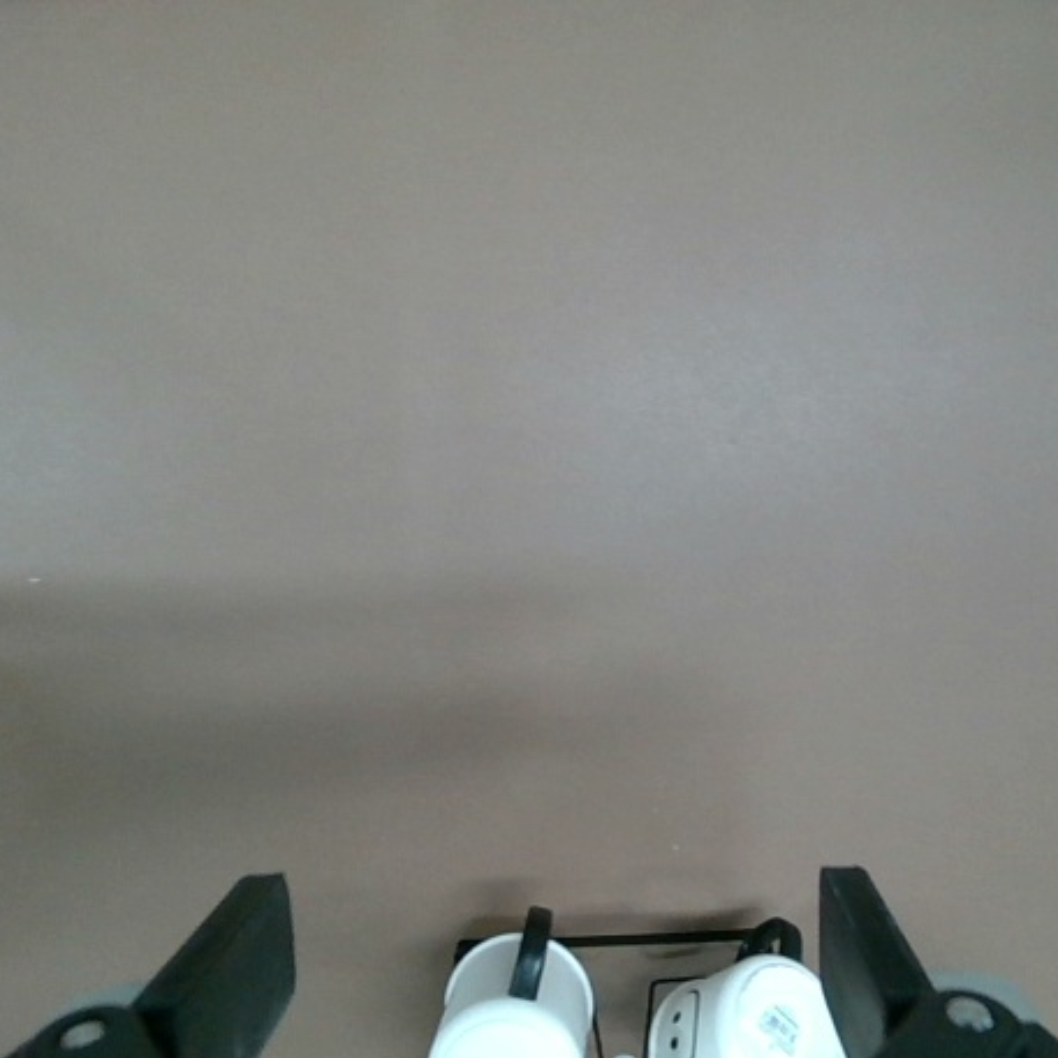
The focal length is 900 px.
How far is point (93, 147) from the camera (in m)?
0.574
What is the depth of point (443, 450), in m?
0.599
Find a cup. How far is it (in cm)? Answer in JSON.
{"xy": [522, 1005], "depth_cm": 49.2}
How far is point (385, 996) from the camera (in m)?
0.635
